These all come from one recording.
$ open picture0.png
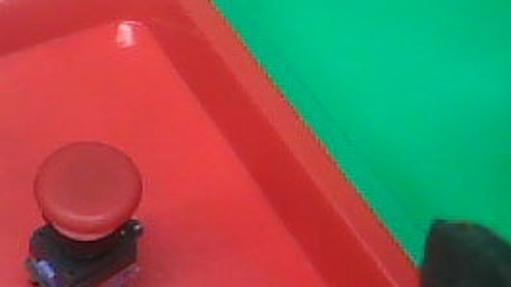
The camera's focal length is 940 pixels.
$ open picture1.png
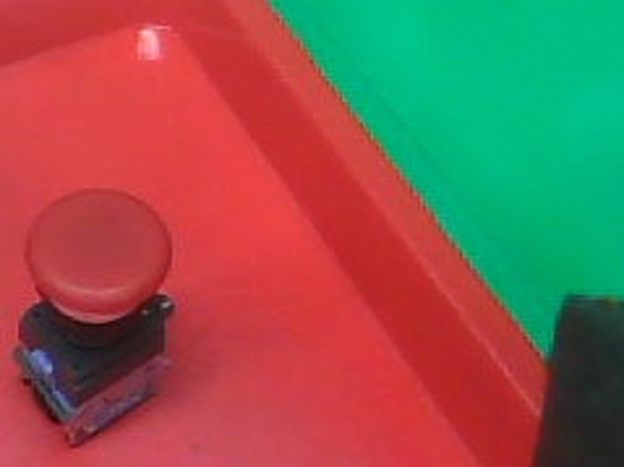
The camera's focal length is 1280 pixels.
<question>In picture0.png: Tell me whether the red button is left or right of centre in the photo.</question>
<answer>left</answer>
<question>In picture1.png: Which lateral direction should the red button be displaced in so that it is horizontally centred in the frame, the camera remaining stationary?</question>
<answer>right</answer>
